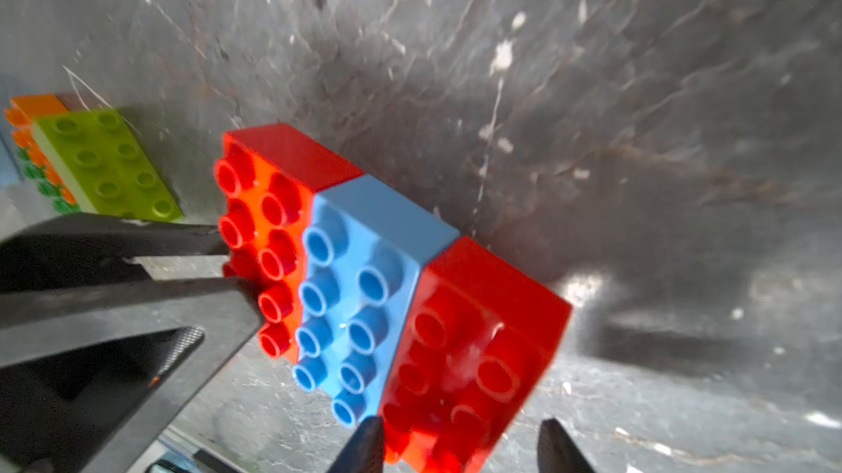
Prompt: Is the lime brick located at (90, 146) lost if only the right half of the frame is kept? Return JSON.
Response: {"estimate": "yes"}

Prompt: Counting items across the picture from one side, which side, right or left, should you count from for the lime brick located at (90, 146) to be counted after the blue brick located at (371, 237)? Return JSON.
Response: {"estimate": "right"}

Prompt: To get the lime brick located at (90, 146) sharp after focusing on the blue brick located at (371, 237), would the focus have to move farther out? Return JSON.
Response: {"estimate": "yes"}

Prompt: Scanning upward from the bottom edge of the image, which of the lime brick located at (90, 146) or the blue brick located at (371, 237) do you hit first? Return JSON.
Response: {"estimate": "the blue brick"}

